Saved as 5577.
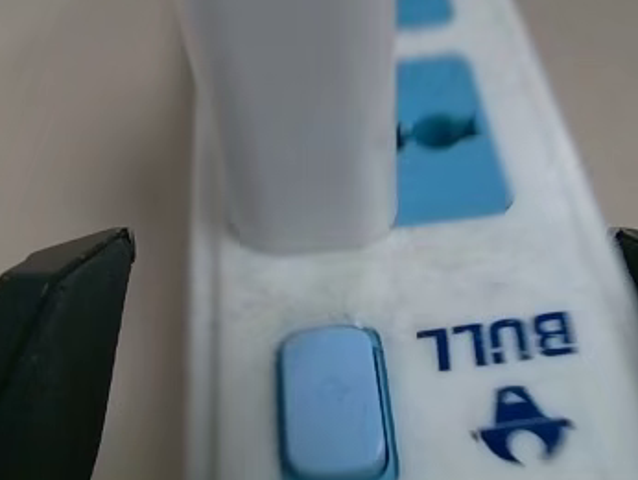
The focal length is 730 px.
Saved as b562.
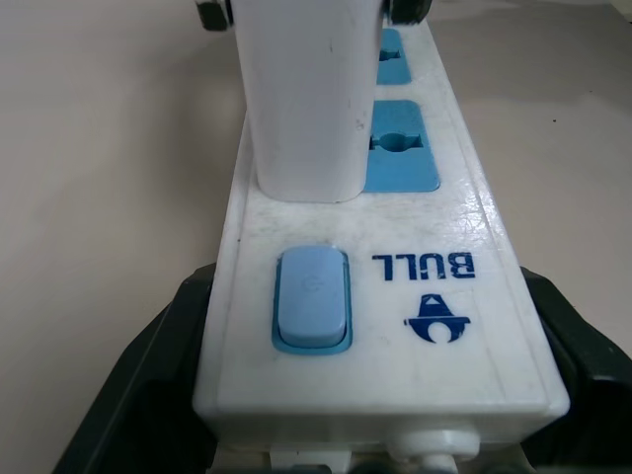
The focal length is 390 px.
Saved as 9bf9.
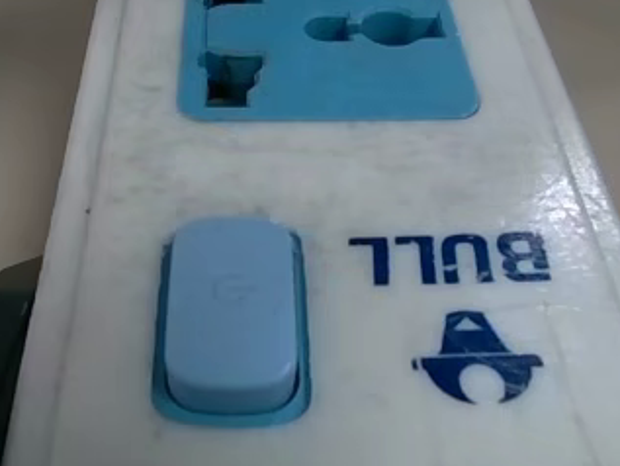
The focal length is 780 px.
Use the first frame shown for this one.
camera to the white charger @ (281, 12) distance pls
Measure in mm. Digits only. 72
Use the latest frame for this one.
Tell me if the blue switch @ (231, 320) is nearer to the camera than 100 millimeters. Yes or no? yes
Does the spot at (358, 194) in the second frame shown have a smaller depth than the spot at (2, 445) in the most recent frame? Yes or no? no
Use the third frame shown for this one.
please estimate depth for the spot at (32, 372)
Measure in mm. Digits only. 61
